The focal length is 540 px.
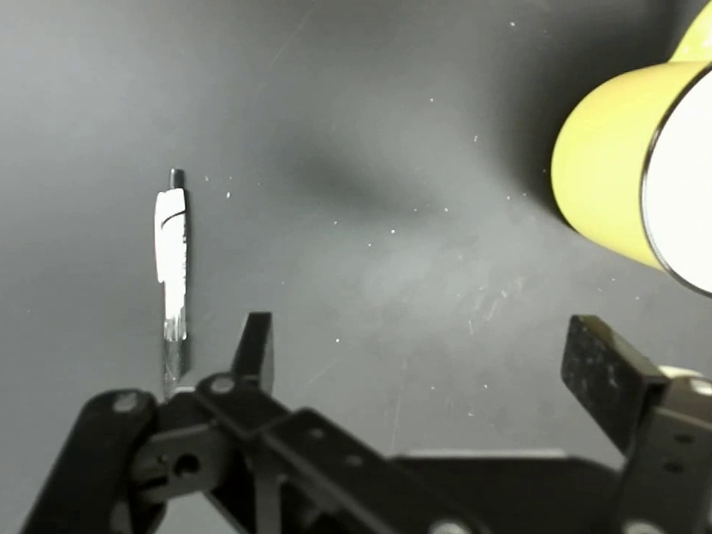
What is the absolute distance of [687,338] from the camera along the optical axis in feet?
1.060

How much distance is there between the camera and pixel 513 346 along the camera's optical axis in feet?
1.017

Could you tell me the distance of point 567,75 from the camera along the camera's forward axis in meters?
0.276

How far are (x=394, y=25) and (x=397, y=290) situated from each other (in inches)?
5.16

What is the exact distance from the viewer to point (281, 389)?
299 millimetres

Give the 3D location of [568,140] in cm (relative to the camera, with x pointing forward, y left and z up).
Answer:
(26.8, -10.1, 6.0)

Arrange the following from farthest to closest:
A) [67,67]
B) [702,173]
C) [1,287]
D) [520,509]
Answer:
[1,287] > [67,67] > [702,173] > [520,509]

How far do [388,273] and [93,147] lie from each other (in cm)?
16.0

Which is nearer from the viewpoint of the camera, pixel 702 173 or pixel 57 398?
pixel 702 173

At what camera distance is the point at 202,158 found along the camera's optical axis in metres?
0.263

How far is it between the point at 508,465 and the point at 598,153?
179 mm

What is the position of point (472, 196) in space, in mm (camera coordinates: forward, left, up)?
(285, -59, 37)

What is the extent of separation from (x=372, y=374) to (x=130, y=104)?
0.613 feet

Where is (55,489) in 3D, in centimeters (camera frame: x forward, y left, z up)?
(8.2, 4.7, -3.5)

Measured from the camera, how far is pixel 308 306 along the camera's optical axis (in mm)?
289

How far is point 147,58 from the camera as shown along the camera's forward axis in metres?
0.249

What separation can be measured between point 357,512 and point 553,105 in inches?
9.97

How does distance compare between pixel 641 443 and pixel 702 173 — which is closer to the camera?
pixel 641 443

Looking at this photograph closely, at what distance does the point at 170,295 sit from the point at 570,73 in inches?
9.05

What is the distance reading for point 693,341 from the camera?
32.4 cm

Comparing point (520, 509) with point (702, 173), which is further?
point (702, 173)

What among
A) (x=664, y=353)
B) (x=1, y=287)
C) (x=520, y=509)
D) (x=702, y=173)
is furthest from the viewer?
(x=664, y=353)

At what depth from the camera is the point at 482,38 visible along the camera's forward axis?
0.873ft
